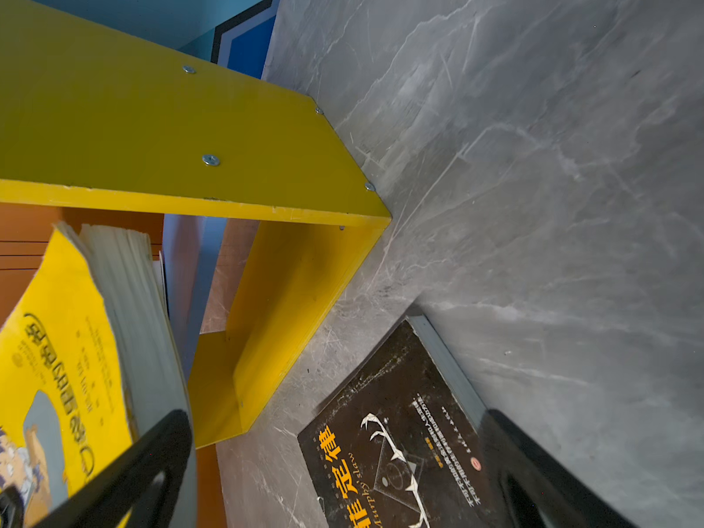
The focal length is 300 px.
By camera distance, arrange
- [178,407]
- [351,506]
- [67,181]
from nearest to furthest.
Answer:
[67,181], [178,407], [351,506]

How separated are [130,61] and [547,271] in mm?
307

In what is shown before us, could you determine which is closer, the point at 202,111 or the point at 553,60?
the point at 553,60

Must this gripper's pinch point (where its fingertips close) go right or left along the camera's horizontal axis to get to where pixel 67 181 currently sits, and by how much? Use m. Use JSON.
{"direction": "left", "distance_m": 0.117}

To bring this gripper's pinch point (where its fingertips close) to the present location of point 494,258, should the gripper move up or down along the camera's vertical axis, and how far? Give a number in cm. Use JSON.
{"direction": "up", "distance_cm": 5.1}

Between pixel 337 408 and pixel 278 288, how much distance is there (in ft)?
0.576

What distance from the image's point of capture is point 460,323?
0.203m

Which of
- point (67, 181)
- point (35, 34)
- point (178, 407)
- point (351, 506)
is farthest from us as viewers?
point (351, 506)

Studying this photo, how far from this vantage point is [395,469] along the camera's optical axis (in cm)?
23.1

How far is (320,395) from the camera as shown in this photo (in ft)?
1.139

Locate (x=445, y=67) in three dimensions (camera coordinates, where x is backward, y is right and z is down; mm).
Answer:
(-207, 64, -128)

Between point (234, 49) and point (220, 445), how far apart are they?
801 mm

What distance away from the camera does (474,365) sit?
0.643 ft

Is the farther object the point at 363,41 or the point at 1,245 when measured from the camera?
the point at 1,245

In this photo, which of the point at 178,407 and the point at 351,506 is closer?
the point at 178,407

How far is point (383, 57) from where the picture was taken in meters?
0.253

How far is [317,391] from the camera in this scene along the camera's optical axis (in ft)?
1.153

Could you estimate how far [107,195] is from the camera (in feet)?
0.425

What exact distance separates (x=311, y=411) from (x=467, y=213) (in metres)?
0.286

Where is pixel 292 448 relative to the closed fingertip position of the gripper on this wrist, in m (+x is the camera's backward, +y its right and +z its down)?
(-0.309, -0.074, 0.186)

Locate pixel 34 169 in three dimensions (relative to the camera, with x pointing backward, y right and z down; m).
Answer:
(-0.117, -0.136, -0.038)

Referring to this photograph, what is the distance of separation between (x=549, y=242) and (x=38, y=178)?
0.787ft

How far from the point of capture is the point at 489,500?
17.4 centimetres

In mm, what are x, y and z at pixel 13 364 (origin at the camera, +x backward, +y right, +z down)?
(-191, -234, 65)

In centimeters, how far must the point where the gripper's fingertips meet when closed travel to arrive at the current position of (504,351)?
12.8

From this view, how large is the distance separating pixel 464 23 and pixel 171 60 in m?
0.233

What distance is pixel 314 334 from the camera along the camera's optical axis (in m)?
0.354
